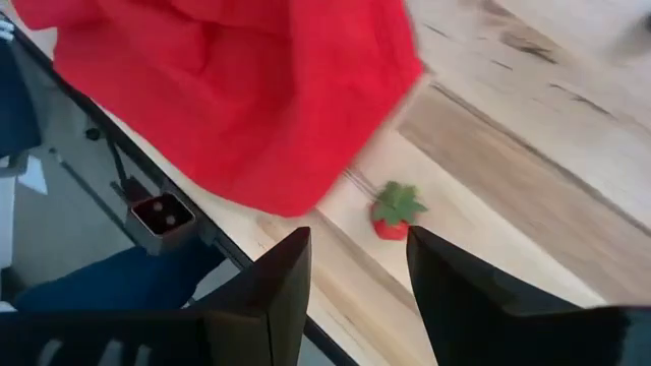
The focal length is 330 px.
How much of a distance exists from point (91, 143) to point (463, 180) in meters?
2.190

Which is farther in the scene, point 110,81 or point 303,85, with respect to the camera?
point 110,81

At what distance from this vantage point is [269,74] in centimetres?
23.9

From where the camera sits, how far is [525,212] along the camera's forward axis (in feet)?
0.649

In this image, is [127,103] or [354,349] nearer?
[354,349]

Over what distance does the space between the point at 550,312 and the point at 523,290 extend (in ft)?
0.062

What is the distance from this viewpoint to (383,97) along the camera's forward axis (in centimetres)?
19.8

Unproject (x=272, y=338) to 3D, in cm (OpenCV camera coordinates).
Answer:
(-1.1, 2.9, 6.1)

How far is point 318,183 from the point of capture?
0.230 meters

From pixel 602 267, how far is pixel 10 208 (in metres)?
3.669

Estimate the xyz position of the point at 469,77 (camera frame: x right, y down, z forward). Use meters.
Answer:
(0.079, -0.061, 0.190)

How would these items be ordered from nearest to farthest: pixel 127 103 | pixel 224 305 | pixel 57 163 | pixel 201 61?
pixel 224 305, pixel 201 61, pixel 127 103, pixel 57 163

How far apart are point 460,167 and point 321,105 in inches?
3.71

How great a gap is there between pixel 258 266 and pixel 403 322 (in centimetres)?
21.9

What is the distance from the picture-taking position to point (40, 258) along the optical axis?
2.644 metres

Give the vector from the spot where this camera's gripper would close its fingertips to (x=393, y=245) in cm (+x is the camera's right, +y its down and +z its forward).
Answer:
(3.5, 2.8, 13.6)

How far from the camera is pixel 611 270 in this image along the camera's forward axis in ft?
0.613

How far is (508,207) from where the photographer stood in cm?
20.1

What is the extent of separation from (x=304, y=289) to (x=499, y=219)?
160 mm

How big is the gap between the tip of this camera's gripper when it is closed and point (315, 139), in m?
0.107

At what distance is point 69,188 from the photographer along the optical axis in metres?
2.108

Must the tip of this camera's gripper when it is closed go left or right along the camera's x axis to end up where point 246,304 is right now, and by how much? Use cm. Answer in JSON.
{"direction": "left", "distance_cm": 2.6}

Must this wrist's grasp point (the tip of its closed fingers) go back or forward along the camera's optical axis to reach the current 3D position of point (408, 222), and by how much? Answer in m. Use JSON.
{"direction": "forward", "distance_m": 0.095}

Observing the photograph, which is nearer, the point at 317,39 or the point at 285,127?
the point at 317,39

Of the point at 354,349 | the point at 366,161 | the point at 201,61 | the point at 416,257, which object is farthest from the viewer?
the point at 354,349

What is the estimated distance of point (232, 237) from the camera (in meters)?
0.316

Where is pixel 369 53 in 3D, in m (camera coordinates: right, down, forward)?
(0.022, -0.075, 0.190)
